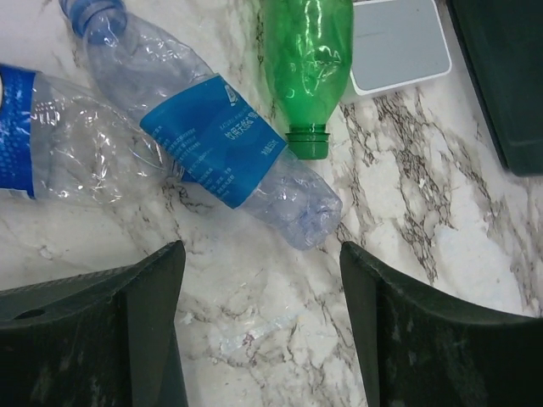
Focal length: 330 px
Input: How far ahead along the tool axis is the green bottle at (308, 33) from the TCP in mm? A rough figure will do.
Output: 131 millimetres from the fingertips.
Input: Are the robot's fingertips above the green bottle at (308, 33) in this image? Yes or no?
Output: No.
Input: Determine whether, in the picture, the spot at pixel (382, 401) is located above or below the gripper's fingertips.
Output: The spot at pixel (382, 401) appears below the gripper's fingertips in the picture.
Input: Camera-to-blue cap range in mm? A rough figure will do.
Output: I'd say 181 millimetres.
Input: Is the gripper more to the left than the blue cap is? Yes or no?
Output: No.
